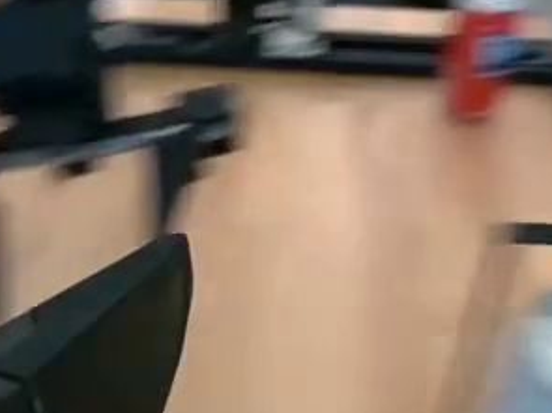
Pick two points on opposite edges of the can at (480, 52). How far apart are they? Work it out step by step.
Real span ≈ 7.0 cm
Opposite edges: (444, 51), (519, 54)
Span in pixels = √((519 − 444)² + (54 − 51)²) = 75 px
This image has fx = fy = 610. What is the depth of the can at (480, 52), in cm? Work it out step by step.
Distance = focal length × real span / span in pixels = 610 × 7.0 / 75 = 56.9 cm
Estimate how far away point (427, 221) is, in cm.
49.5
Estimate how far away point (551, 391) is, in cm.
19.4
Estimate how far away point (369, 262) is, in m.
0.455
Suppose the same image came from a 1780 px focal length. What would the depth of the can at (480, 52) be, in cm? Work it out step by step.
Distance = focal length × real span / span in pixels = 1780 × 7.0 / 75 = 166.1 cm
